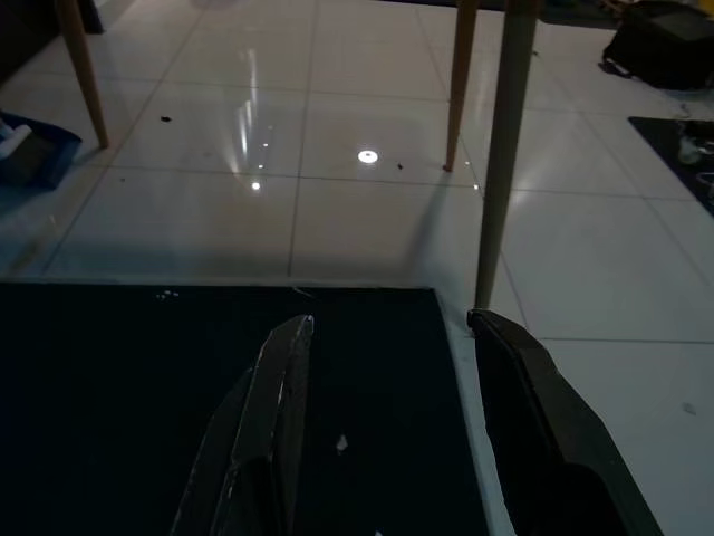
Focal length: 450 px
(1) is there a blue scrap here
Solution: no
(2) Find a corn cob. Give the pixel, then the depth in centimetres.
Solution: no corn cob in view
(3) Does the spot at (111, 176) appear closer to the camera than the spot at (551, 414) in this picture?
Solution: no
(4) Roughly how much farther back than the spot at (696, 451) is the spot at (437, 216)? Measure in centimetres.
Solution: 41 centimetres
(5) Find the depth of the white scrap seen at (340, 446). Measure in centimetres.
Solution: 83 centimetres
